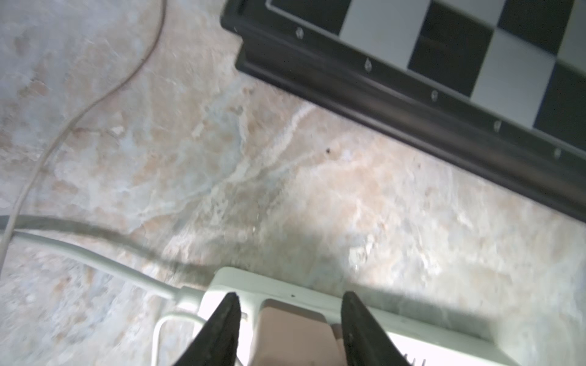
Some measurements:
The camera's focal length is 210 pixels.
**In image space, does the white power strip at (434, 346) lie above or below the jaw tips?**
Below

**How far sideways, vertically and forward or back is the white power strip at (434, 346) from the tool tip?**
Right 0.091 m, down 0.053 m and forward 0.010 m

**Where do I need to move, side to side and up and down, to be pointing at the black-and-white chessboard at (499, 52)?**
Right 0.119 m and up 0.099 m

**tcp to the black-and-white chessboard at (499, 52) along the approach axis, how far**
0.073 m

